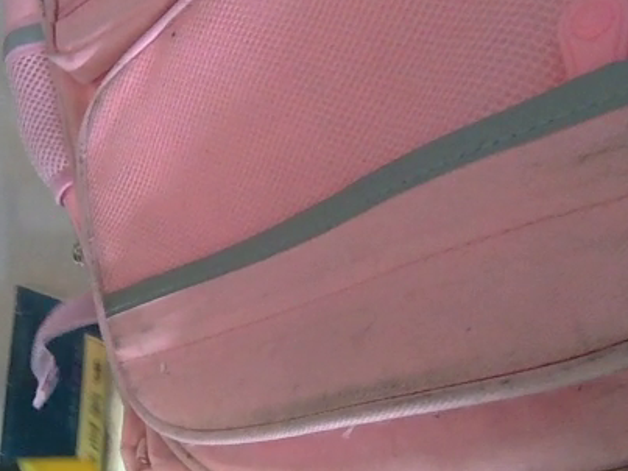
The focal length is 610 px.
Which would the camera see as farther away: the spot at (165,117) or the pink fabric at (412,225)? The spot at (165,117) is deeper.
How far away from the viewer does the spot at (326,428) sit (m)? Depth: 0.150m.
what is distance of the spot at (273,2) to the camera
(Unit: m) That's 0.194m.
What depth would a depth sensor at the camera report for the spot at (228,418) (m)? The depth is 0.172m.
Which is farther out, the spot at (370,403) or the spot at (580,230)? The more distant is the spot at (370,403).
Say the depth of the spot at (22,350). (Unit: m) Depth: 0.388m.
